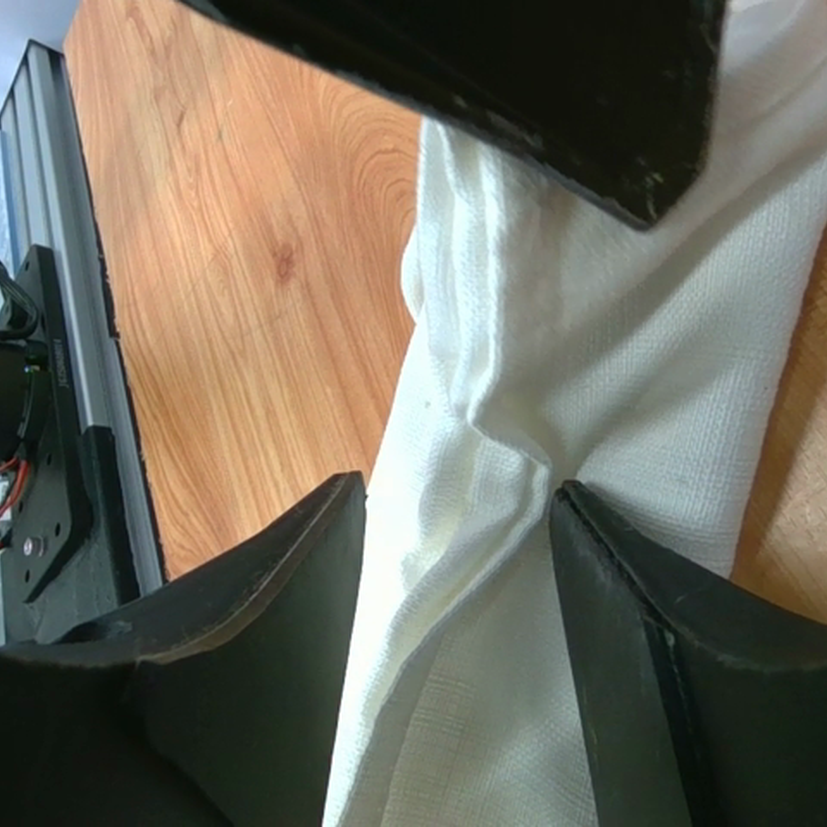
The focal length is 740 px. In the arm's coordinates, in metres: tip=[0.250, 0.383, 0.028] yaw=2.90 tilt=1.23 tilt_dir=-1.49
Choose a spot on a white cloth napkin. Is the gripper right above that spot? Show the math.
White cloth napkin: pixel (595, 360)
Going straight down, the gripper lands at: (463, 496)
Offset right in the picture ~ 0.035 m
Offset up in the picture ~ 0.020 m
Picture right, in the arm's axes = (cos(yaw), sin(yaw)) = (cos(2.90), sin(2.90)) = (-0.971, 0.239)
Picture up, in the arm's axes = (-sin(yaw), cos(yaw)) = (-0.239, -0.971)
Move = offset right * picture right + offset up * picture up = 0.035 * (-0.971, 0.239) + 0.020 * (-0.239, -0.971) = (-0.039, -0.011) m
New position = tip + move = (0.250, 0.383) + (-0.039, -0.011) = (0.211, 0.372) m
Length of the move = sqrt((-0.039)**2 + (-0.011)**2) = 0.041 m
Lined up (within 0.02 m)? 0.041 >= 0.02, so no
